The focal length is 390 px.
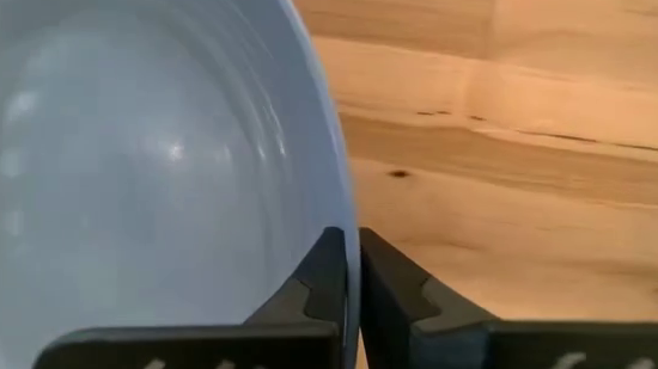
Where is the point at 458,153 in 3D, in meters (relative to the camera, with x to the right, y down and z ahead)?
(0.050, -0.012, 0.151)

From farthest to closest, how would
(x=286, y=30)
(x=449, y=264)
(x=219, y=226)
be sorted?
(x=449, y=264), (x=219, y=226), (x=286, y=30)

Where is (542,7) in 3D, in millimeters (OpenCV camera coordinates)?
(78, -65, 143)

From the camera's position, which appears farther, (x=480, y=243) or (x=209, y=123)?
(x=480, y=243)

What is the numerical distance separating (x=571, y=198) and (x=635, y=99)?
0.041m

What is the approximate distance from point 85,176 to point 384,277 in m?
0.117

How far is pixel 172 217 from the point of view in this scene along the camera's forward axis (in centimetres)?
13.3

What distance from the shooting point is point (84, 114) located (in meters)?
0.134

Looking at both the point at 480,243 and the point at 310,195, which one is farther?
the point at 480,243

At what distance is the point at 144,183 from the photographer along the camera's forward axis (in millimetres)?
134

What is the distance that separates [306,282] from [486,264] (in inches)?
4.00

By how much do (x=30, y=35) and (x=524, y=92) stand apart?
7.09 inches

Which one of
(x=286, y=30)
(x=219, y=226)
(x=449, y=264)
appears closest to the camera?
(x=286, y=30)

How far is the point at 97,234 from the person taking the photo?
138mm

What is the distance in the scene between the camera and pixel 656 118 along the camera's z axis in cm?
13.9

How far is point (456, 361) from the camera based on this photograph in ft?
0.148

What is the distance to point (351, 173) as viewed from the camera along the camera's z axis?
0.516 ft

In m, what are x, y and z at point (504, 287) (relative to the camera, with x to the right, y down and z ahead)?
(0.067, 0.039, 0.150)

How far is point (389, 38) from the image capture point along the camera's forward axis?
152mm

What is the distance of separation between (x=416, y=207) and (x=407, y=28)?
0.230 ft

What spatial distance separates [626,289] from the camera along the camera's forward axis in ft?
0.472

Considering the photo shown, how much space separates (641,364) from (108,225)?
0.148 m

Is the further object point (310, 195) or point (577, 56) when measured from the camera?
point (577, 56)
